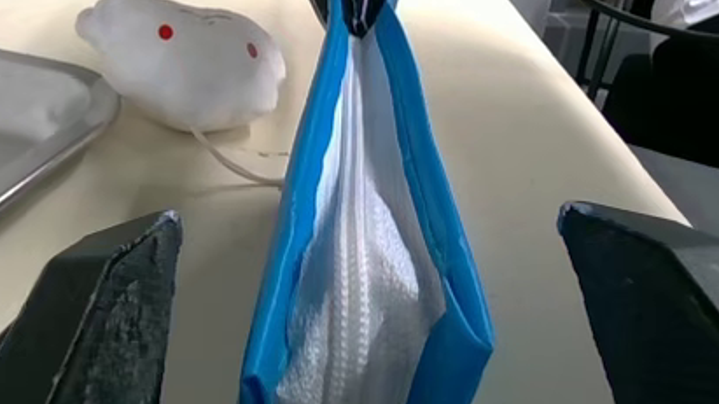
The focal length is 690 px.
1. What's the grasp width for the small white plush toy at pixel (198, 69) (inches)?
Roughly 1.9 inches
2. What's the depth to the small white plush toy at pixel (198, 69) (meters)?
Roughly 0.263 meters
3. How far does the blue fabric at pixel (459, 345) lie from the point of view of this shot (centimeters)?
Roughly 9.2 centimeters
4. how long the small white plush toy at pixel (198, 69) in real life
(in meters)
Roughly 0.076 meters
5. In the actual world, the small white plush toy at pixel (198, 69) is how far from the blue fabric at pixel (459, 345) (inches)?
Roughly 7.5 inches
